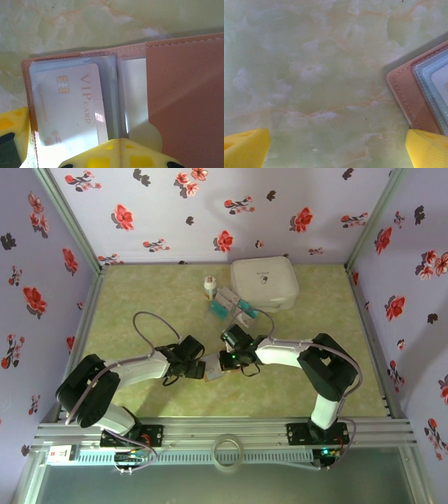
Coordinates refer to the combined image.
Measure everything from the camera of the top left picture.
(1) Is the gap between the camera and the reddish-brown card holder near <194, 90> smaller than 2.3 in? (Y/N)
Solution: N
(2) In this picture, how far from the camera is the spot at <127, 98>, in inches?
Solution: 3.6 in
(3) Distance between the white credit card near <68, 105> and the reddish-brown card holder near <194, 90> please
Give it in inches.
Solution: 3.1 in
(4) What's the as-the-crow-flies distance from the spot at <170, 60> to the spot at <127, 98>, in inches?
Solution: 1.3 in
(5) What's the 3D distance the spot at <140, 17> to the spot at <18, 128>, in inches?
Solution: 4.2 in
